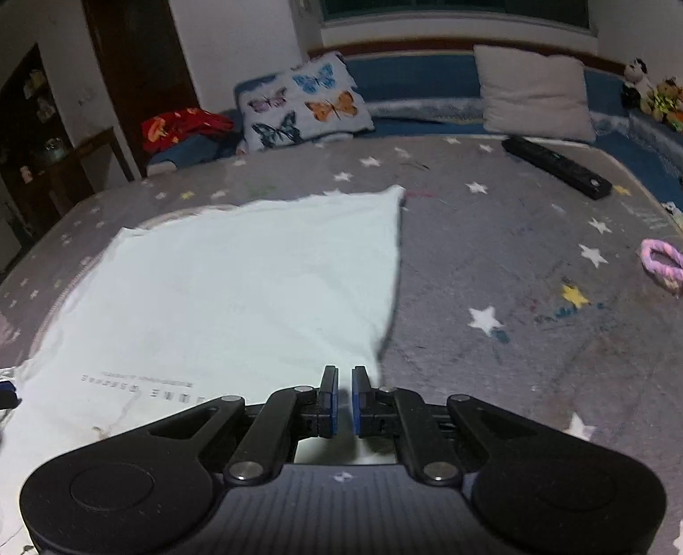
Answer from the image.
<question>Check if pixel <128, 338> is closer to camera than pixel <474, 127>. Yes or no?</question>
<answer>Yes</answer>
<question>Compute the depth of pixel <216, 55> in camera coordinates. Roughly is fine.</question>
<answer>About 167 cm</answer>
<question>Estimate the distance that separates pixel <429, 551> and pixel <128, 338>. Roughly is fine.</question>
<answer>About 29 cm</answer>
<question>which is deeper pixel <270, 42> or pixel <580, 387></question>
<answer>Pixel <270, 42></answer>
<question>What is the direct line distance between pixel <216, 55> and pixel <474, 127>? Roughly is fine.</question>
<answer>About 162 cm</answer>
<question>Find out if pixel <441, 161> is farther than 90 cm from the camera
Yes or no?</question>
<answer>No</answer>
<question>Depth reading at pixel <429, 551>? Roughly is fine.</question>
<answer>About 3 cm</answer>
